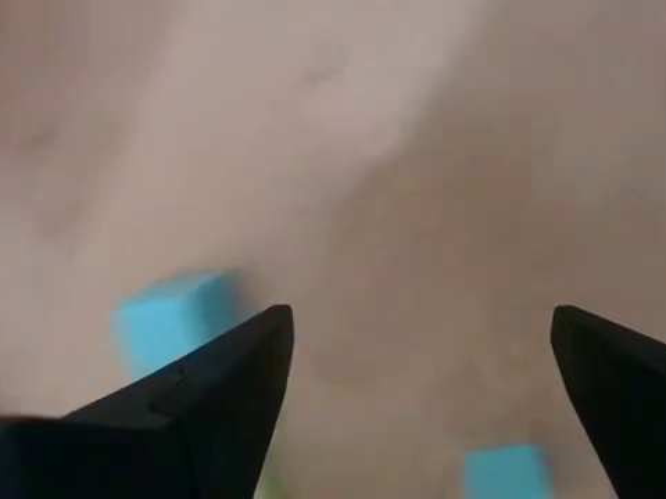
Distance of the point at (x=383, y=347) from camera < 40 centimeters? Yes
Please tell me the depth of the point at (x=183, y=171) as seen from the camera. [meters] 0.181 meters
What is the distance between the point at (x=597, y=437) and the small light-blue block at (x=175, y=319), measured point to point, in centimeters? 13.3 centimeters
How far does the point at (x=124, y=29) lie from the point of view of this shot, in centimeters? 17.3 centimeters
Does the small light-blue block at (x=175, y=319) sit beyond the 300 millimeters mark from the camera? No
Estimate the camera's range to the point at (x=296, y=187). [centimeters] 17.4 centimeters
